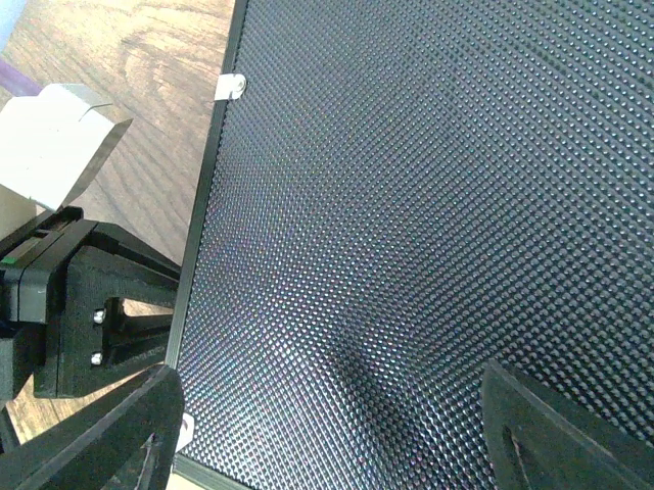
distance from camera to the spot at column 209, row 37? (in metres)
Approximately 0.269 m

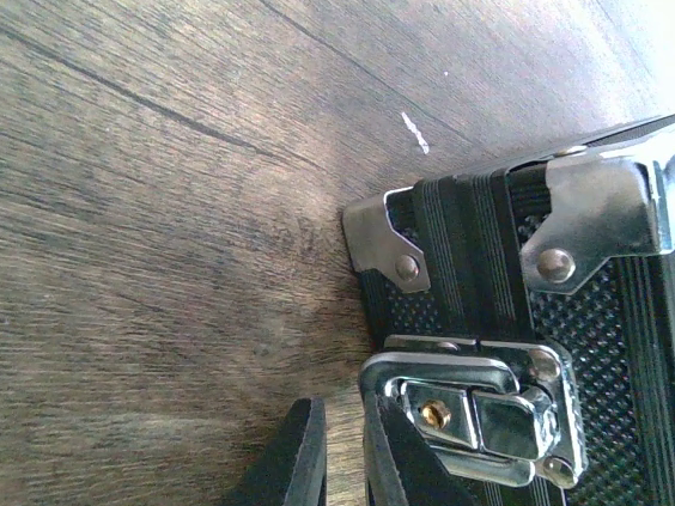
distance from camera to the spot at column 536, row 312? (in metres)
Approximately 0.081 m

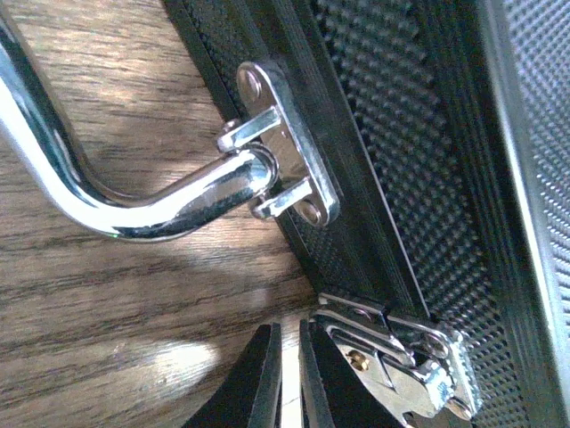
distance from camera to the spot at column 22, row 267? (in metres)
Approximately 0.064 m

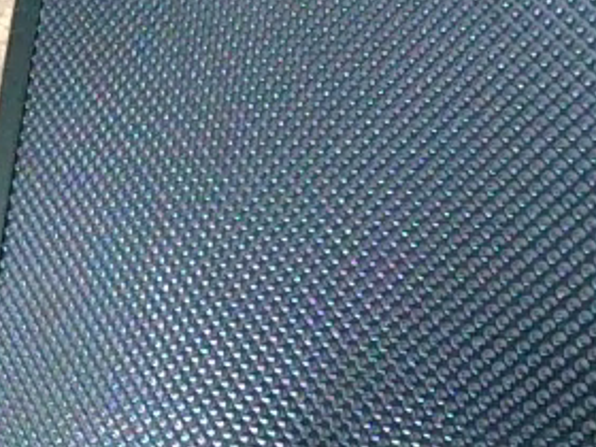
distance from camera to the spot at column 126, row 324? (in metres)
Approximately 0.139 m

